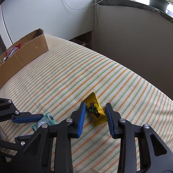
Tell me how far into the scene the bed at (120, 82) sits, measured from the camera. 14.3 centimeters
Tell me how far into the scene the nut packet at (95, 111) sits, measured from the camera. 11.2 centimeters
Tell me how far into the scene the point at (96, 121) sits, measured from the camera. 10.9 centimeters
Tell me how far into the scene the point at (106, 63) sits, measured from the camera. 17.2 centimeters
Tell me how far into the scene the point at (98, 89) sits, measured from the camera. 14.1 centimeters
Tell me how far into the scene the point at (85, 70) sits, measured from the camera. 16.6 centimeters
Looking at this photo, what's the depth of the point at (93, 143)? 9.6 centimeters
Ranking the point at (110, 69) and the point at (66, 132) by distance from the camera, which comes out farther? the point at (110, 69)
